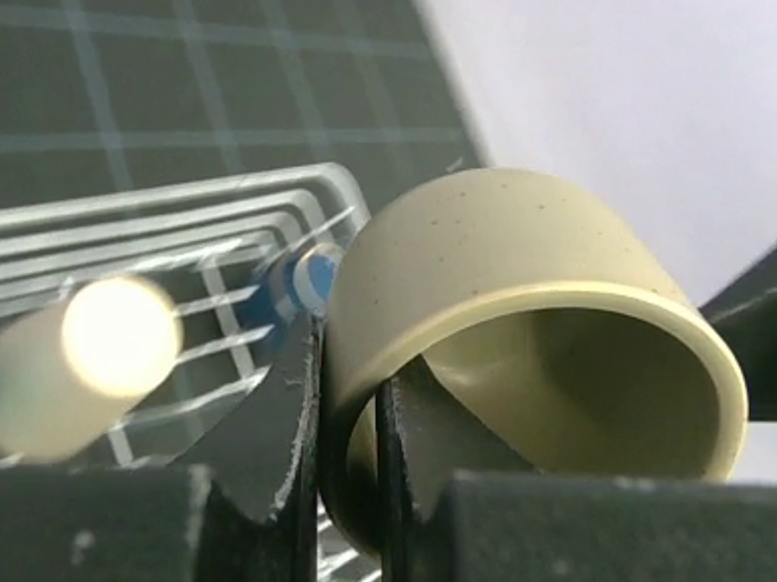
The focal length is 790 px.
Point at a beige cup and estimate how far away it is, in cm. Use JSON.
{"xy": [496, 273], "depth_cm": 10.8}
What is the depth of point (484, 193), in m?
0.130
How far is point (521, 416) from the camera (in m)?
0.159
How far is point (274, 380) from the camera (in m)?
0.113
